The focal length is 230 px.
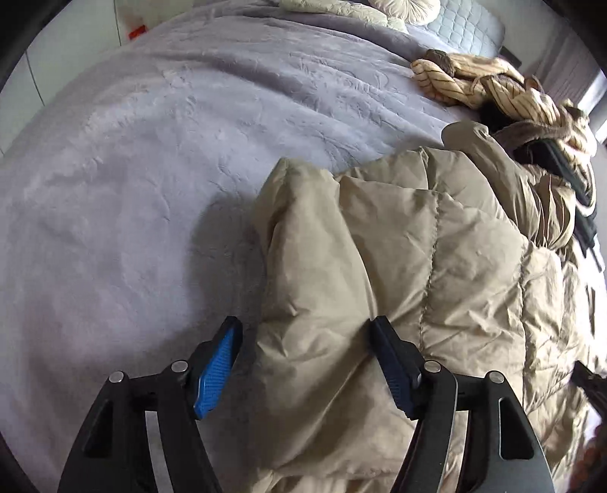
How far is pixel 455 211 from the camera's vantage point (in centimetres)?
12.3

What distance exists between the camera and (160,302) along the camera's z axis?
125 mm

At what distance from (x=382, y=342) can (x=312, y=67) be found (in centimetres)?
36.1

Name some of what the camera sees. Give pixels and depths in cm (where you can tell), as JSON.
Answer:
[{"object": "lavender bed cover", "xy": [151, 151], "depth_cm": 16.8}, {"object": "beige quilted puffer jacket", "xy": [436, 242], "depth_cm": 11.7}, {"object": "striped beige garment", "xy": [493, 87]}]

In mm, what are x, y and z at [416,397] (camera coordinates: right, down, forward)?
(38, 48, 63)

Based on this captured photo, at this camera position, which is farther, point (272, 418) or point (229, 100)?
point (229, 100)

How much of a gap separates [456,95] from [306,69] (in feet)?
0.869

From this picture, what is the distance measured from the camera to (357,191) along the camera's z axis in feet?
0.416

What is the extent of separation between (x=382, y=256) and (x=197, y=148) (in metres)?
0.178

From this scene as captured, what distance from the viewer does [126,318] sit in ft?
0.379

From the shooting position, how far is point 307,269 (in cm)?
9.8

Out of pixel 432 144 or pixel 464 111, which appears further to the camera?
pixel 464 111

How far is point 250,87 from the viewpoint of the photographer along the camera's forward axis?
22.6cm

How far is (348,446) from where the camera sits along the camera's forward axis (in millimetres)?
77

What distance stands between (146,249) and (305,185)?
0.119 m

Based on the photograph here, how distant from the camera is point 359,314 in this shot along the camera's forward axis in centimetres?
10.3

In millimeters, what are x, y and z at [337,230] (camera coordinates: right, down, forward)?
(15, -13, 110)
